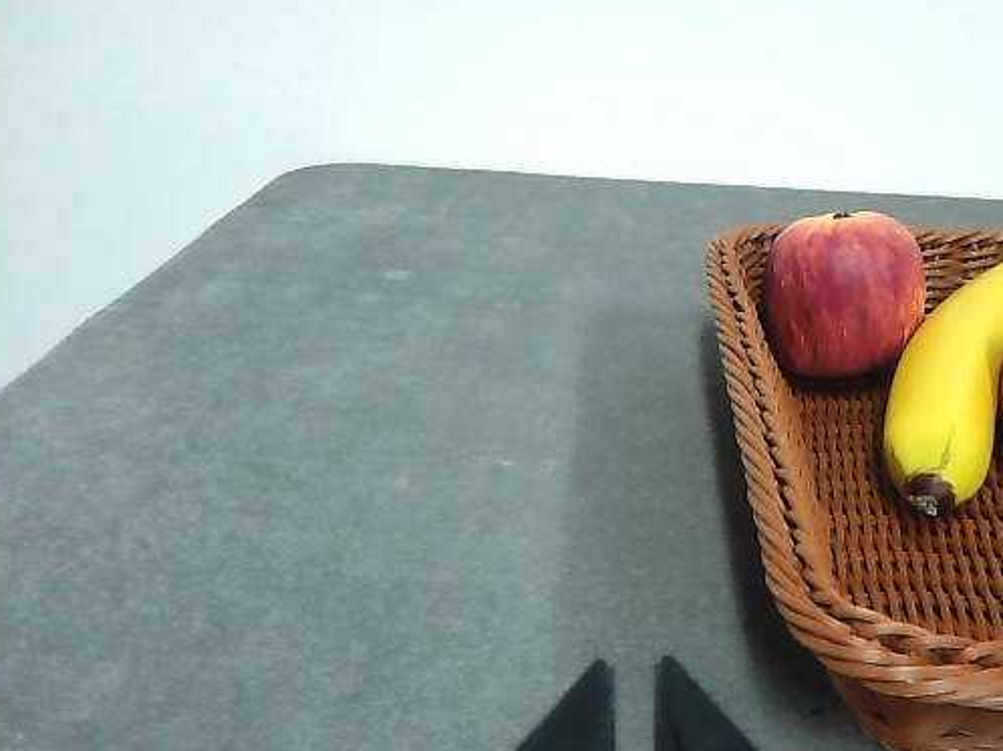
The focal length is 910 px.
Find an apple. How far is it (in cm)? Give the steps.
Position in the image: (842, 272)
Endpoints: (843, 214), (843, 375)
Size in the image = 375 - 214 = 161 px
Actual size ~ 6.7 cm
Depth = focal length * actual size / size in the image = 910 * 6.7 / 161 = 37.9 cm
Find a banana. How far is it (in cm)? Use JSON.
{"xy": [939, 415], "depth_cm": 32.6}
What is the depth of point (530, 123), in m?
0.69
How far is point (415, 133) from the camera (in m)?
0.69
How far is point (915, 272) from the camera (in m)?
0.38
